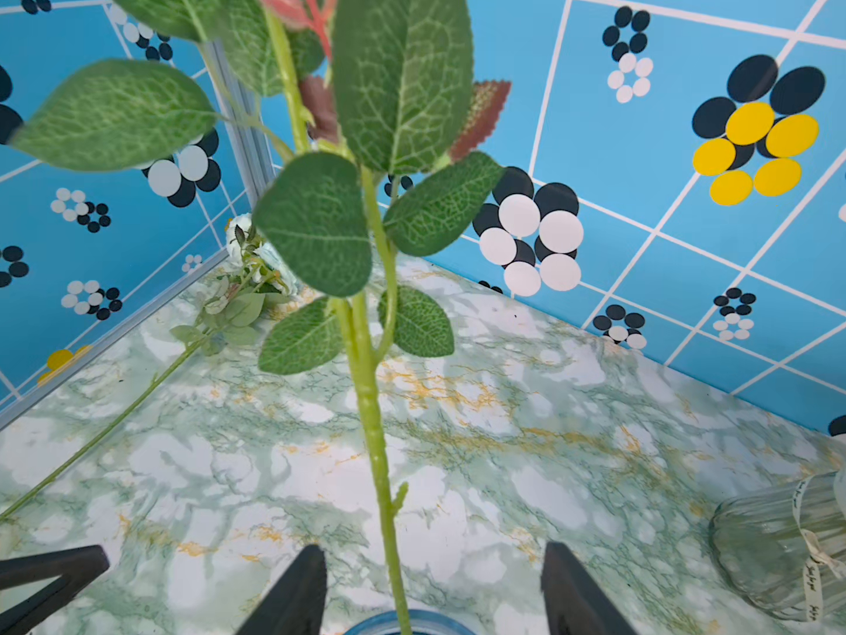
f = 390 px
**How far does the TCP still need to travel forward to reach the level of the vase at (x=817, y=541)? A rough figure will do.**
15 centimetres

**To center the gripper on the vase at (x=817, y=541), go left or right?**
right

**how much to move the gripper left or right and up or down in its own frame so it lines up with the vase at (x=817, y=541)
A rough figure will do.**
right 30 centimetres, then down 18 centimetres

